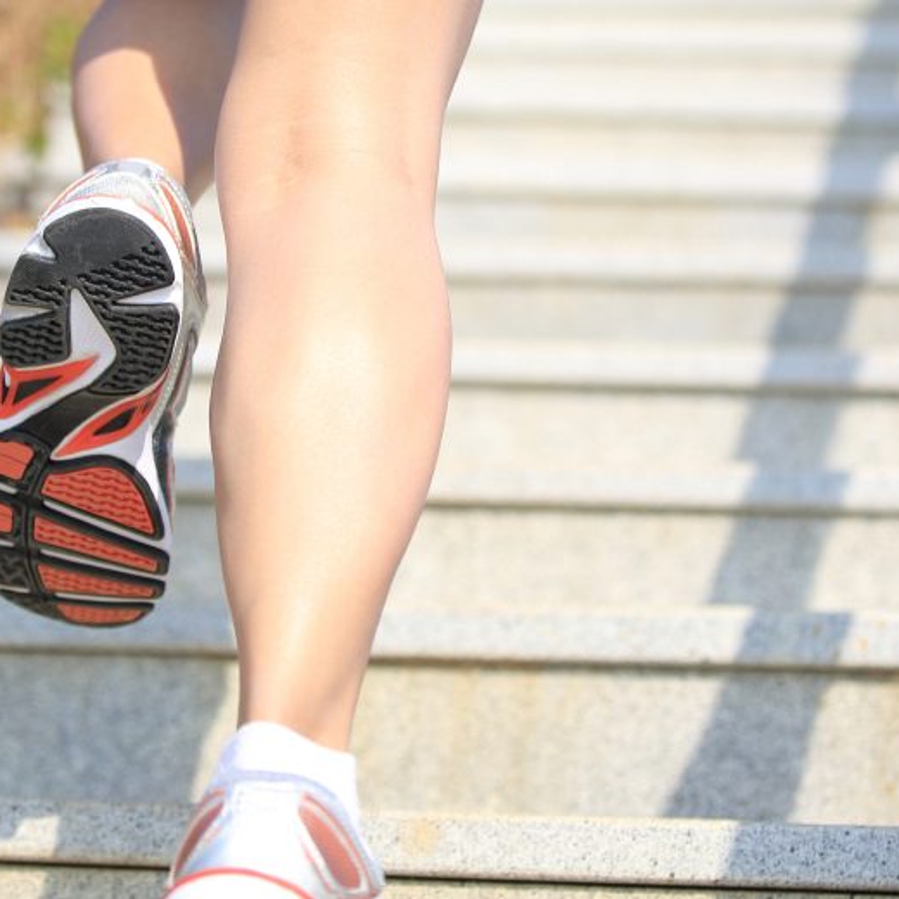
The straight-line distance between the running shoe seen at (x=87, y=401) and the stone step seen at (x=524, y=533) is 69 cm.
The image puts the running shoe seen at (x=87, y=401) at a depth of 136 cm.
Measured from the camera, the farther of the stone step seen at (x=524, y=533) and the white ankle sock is the stone step.
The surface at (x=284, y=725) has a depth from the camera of 120 cm.
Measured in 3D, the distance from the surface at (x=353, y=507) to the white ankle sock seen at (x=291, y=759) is 13 cm.
